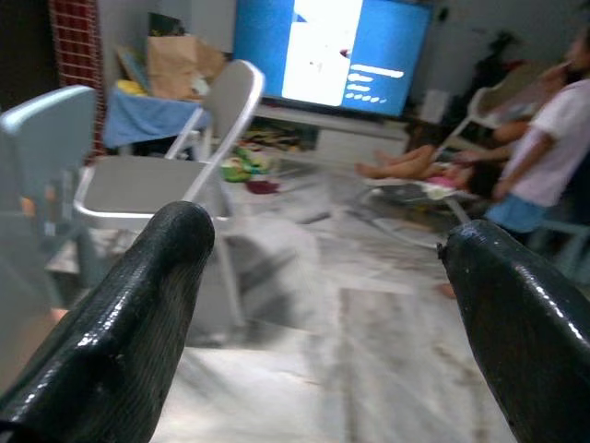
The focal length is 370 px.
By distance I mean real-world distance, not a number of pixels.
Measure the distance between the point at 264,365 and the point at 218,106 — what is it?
71.3cm

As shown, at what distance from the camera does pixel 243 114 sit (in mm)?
815

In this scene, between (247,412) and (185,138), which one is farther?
(185,138)

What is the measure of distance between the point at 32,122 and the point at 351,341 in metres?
0.99

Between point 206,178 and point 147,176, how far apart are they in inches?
10.63

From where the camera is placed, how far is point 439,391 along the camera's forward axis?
1.04m

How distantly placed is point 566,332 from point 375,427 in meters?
1.01

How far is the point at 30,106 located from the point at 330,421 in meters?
0.96

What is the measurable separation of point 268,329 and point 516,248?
1105 millimetres

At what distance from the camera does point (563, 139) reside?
1206mm

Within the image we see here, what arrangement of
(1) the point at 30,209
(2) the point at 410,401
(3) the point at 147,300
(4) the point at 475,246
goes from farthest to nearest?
(2) the point at 410,401, (1) the point at 30,209, (4) the point at 475,246, (3) the point at 147,300

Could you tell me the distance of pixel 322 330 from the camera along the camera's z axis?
1.16 metres

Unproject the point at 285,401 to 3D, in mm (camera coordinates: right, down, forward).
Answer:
(-23, 468, 940)

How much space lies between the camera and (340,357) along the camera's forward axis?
1.09 metres

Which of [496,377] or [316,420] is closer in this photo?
[496,377]

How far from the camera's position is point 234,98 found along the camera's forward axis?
0.90 m

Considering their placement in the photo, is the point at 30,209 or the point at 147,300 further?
the point at 30,209

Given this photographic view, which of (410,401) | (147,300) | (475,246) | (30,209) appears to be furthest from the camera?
(410,401)

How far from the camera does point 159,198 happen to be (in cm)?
93.2

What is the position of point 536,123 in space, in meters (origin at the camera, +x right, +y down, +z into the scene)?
(0.827, -0.323, 1.250)

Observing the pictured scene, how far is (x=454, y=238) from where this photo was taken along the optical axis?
0.332 ft

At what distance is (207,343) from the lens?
1044mm

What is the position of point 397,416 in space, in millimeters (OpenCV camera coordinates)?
(270, 517, 959)
